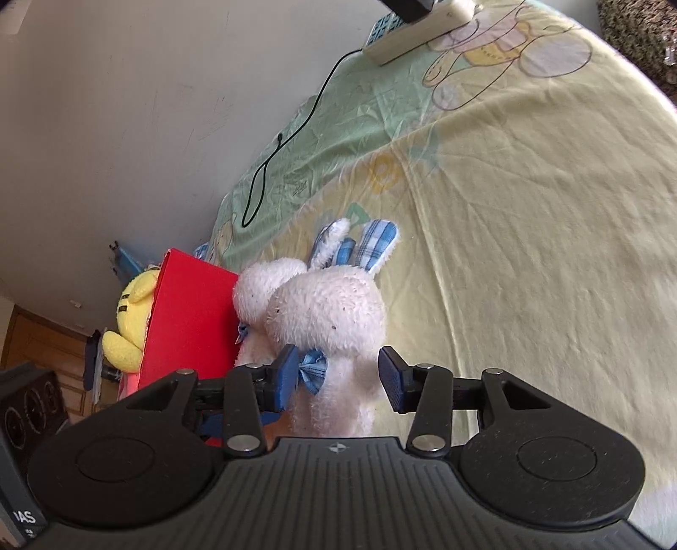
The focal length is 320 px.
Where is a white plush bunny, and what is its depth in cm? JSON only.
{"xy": [330, 312], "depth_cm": 17.1}
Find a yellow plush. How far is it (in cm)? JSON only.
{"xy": [123, 348], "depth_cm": 22.6}
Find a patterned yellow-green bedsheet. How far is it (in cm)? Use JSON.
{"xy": [518, 153], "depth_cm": 16.8}
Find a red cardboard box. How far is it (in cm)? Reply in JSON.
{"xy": [194, 317], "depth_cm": 27.9}
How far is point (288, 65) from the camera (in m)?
0.48
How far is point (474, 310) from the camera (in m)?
0.16
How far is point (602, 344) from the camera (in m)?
0.10
